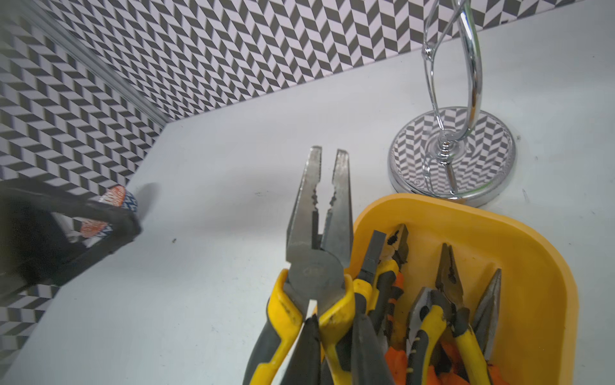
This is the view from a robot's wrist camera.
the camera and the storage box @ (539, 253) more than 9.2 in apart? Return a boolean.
False
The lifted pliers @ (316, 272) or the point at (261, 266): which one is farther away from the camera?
point at (261, 266)
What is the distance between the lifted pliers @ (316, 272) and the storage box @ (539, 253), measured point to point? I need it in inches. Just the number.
6.5
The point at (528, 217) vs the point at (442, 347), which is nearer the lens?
point at (442, 347)
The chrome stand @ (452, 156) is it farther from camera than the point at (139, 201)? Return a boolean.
False
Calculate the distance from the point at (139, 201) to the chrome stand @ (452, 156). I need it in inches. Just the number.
26.6
